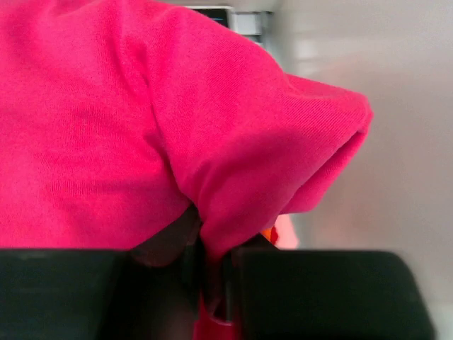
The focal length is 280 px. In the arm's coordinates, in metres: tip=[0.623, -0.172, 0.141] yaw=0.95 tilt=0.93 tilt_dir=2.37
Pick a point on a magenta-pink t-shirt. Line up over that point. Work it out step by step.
Magenta-pink t-shirt: pixel (212, 276)
Spot straight below the gripper: (214, 205)
Offset right in the image ≈ -0.009 m
Offset up in the image ≈ -0.020 m
Image right, in the arm's axes = (cos(yaw), sin(yaw)) = (cos(0.95), sin(0.95)) = (0.582, 0.813)
Image up, in the arm's axes = (-sin(yaw), cos(yaw)) = (-0.813, 0.582)
Move = offset right × image right + offset up × image up = -0.009 × (0.582, 0.813) + (-0.020) × (-0.813, 0.582) = (0.011, -0.019) m
Goal = tip + move = (0.623, -0.172) + (0.011, -0.019) = (0.634, -0.191) m
Distance to move = √(0.011² + (-0.019)²) = 0.022 m
Lined up already (within 0.02 m)? 0.022 ≥ 0.02, so no
